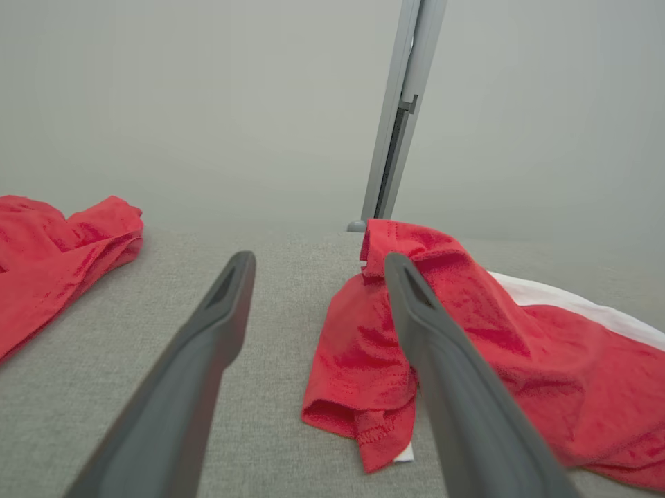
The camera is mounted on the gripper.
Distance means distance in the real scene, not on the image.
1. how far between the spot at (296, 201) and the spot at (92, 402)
approx 20.8 inches
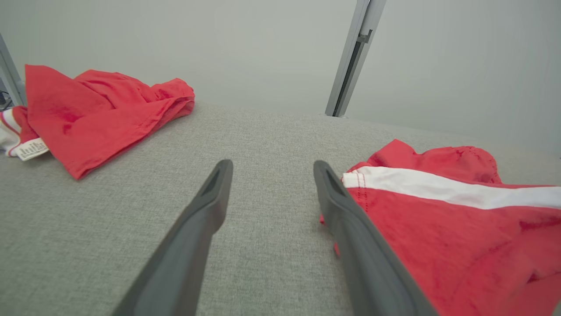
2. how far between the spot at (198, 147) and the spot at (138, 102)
approx 4.9 inches
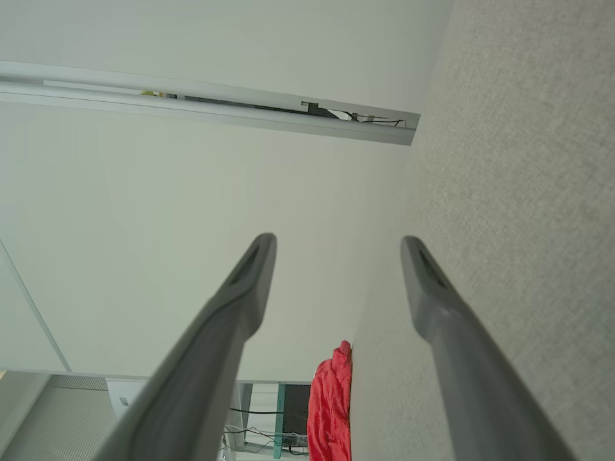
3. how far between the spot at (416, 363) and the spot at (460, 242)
approx 4.9 inches
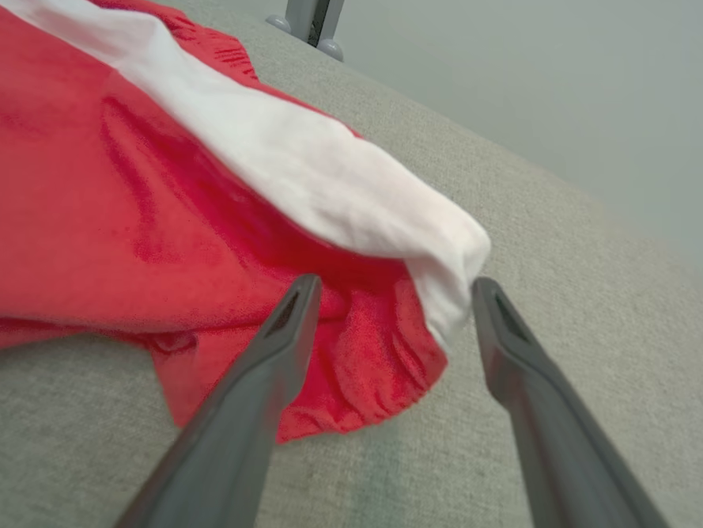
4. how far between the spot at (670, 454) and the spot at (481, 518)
approx 4.4 inches
